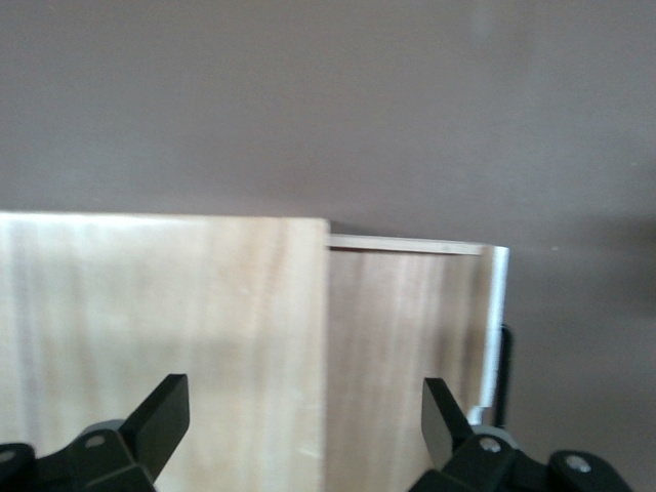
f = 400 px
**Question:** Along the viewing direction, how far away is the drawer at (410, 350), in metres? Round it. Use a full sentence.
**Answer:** From the lens, the drawer at (410, 350) is about 0.41m away.

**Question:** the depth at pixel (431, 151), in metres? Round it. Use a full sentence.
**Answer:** Relative to the camera, pixel (431, 151) sits at a depth of 0.51m.

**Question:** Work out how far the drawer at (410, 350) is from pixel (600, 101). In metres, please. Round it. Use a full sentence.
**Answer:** The drawer at (410, 350) and pixel (600, 101) are 0.41m apart.

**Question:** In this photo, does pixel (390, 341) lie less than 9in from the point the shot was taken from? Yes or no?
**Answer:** no

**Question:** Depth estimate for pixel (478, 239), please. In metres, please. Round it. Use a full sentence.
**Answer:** Pixel (478, 239) is at a depth of 0.52m.

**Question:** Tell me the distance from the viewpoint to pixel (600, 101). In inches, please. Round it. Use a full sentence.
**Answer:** From where the picture was taken, pixel (600, 101) is about 20in away.

